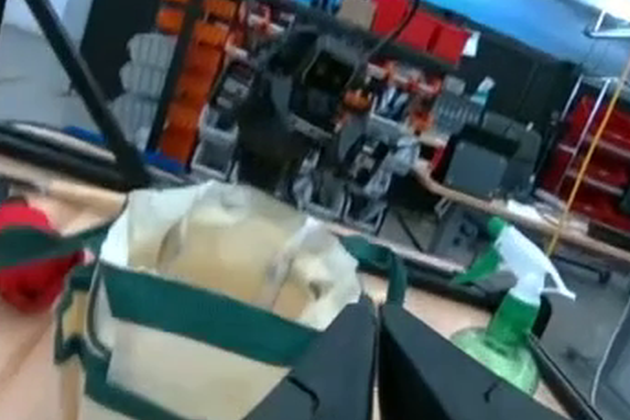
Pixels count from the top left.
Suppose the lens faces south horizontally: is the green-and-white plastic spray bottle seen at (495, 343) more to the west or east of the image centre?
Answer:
west
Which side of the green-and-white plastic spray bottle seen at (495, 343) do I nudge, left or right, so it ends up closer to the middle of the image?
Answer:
right
